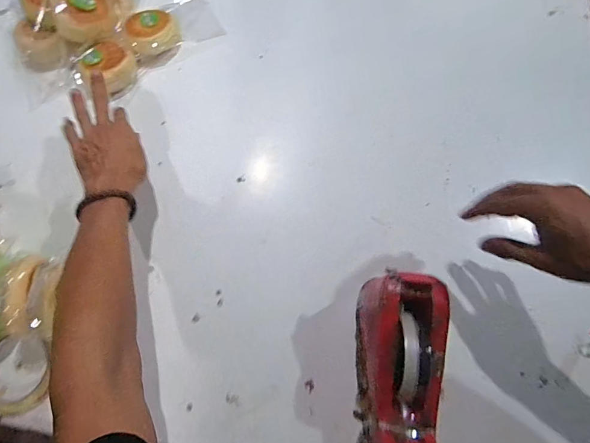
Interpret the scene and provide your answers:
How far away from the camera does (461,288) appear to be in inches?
19.69

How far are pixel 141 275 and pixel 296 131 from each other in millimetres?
312

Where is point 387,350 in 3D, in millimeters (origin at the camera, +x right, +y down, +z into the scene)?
(95, 135, 397)

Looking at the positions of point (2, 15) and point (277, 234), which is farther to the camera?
point (2, 15)

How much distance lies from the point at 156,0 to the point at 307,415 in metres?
0.677

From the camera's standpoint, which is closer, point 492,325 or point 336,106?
point 492,325

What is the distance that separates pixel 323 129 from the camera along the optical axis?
0.565 m

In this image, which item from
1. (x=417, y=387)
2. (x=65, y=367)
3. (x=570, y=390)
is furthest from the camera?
(x=570, y=390)

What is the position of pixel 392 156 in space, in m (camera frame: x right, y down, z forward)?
(0.140, -0.097, 0.552)

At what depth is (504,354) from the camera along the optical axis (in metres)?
0.475

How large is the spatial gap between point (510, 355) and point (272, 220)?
1.107 ft

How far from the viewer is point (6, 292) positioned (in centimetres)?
37.7

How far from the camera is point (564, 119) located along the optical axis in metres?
0.613

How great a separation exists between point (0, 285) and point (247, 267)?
0.935 feet

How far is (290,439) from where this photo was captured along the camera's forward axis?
1.405ft

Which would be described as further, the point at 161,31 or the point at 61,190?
the point at 161,31

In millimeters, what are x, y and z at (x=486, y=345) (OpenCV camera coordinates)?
(232, 152, 478)

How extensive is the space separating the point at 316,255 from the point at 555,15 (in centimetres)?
57.9

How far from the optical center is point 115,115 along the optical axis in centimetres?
46.0

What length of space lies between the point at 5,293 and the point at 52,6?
42.7 cm

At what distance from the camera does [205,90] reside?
572mm

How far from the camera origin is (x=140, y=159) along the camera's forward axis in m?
0.453

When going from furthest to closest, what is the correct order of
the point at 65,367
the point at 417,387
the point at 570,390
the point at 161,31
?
1. the point at 161,31
2. the point at 570,390
3. the point at 417,387
4. the point at 65,367
